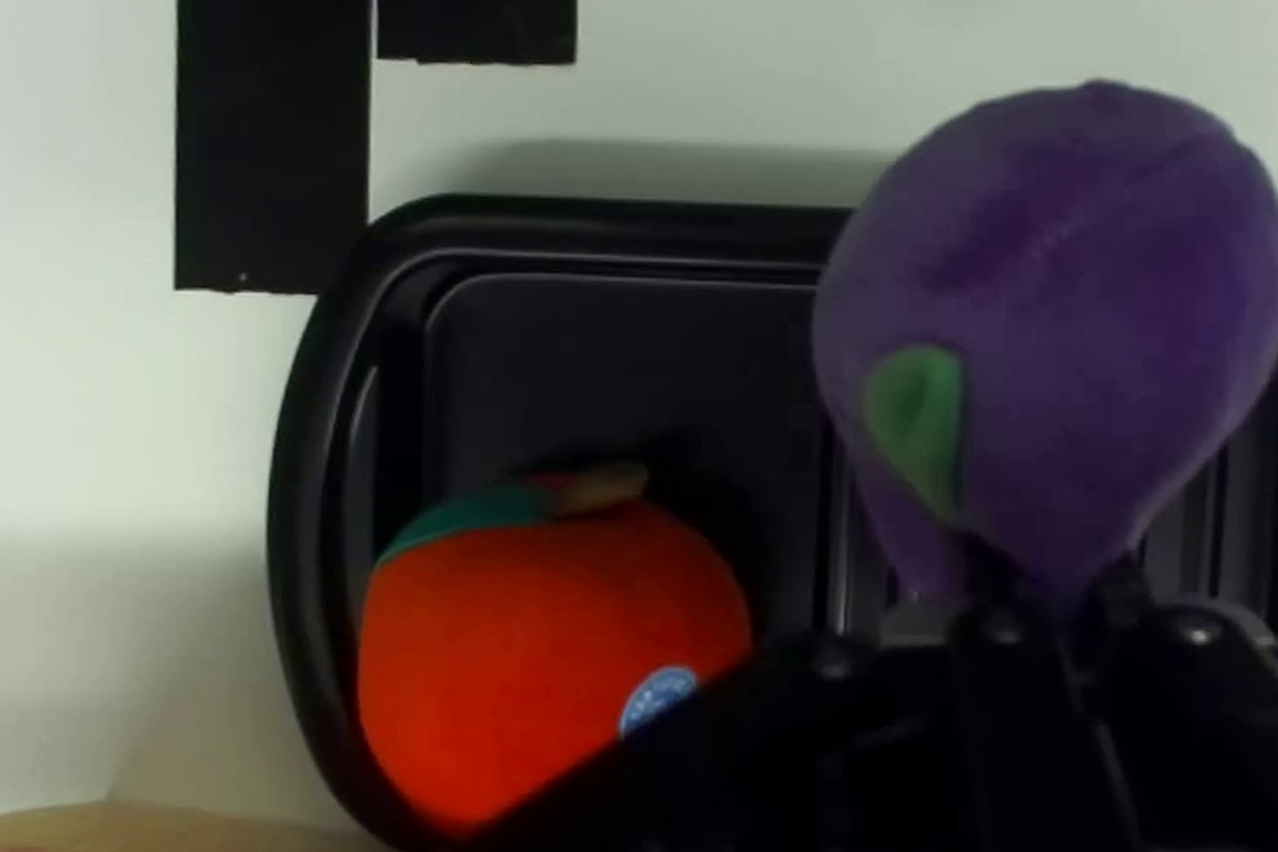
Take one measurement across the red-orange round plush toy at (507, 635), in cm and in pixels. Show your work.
Actual span ≈ 7.8 cm
Edge pixels: (362, 728), (683, 523)
Span in pixels = sqrt((683 - 362)^2 + (728 - 523)^2) = 381 px
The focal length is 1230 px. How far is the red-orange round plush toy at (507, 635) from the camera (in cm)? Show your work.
Depth = focal length * actual span / span in pixels = 1230 * 7.8 / 381 = 25.2 cm
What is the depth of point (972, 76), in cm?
29.3
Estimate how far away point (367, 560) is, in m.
0.30
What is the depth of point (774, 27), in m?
0.29
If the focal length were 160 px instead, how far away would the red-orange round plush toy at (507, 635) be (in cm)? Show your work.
Depth = focal length * actual span / span in pixels = 160 * 7.8 / 381 = 3.3 cm
